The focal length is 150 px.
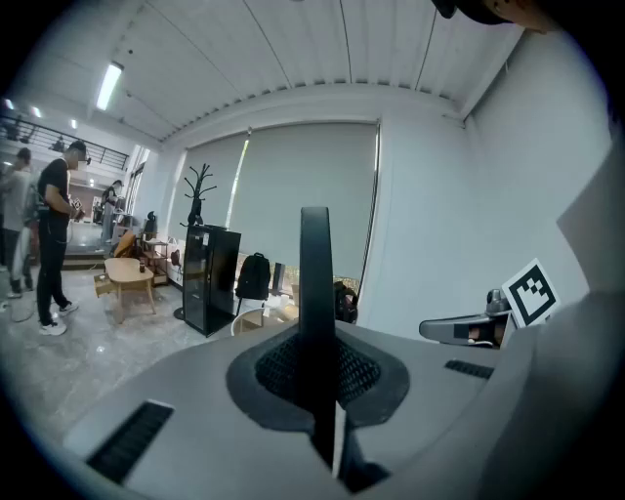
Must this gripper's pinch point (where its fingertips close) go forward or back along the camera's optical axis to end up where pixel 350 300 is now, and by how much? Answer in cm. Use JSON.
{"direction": "forward", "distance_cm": 117.2}

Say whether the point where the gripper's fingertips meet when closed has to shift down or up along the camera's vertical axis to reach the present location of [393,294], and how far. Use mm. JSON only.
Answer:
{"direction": "down", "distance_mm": 356}

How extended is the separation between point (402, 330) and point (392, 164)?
153.2cm

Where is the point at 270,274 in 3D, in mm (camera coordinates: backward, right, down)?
(-1652, -475, 320)

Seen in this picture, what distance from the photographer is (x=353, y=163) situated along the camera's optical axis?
1.508 meters

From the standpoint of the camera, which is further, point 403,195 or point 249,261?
point 249,261

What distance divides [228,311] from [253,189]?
1.533 metres

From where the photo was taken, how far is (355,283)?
1507 mm

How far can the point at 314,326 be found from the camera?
0.276 ft

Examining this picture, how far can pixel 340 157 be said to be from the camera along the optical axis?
5.061 ft

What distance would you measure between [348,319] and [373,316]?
0.758 feet

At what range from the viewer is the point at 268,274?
1.611 metres

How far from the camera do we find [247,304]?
1.524 m

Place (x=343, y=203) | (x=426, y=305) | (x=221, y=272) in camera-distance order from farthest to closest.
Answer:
(x=343, y=203) > (x=221, y=272) > (x=426, y=305)

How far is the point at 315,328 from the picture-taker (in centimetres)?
8.4

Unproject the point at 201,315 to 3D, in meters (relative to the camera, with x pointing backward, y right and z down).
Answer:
(-1.192, -1.085, 0.682)

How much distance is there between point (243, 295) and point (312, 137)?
2.059 metres

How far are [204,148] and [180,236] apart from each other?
5.658 ft

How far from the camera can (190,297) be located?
122.7 centimetres

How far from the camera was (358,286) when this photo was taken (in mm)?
1491

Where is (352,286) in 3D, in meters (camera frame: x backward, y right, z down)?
(-1.514, 0.433, 0.421)

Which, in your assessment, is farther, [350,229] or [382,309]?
[350,229]

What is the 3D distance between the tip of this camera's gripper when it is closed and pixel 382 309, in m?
1.319

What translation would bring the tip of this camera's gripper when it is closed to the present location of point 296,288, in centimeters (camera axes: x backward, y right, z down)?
(-134.7, -15.9, 36.6)

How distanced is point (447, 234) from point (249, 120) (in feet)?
9.464

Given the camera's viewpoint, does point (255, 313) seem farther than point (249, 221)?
No

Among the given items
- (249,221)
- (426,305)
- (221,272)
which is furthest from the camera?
(249,221)
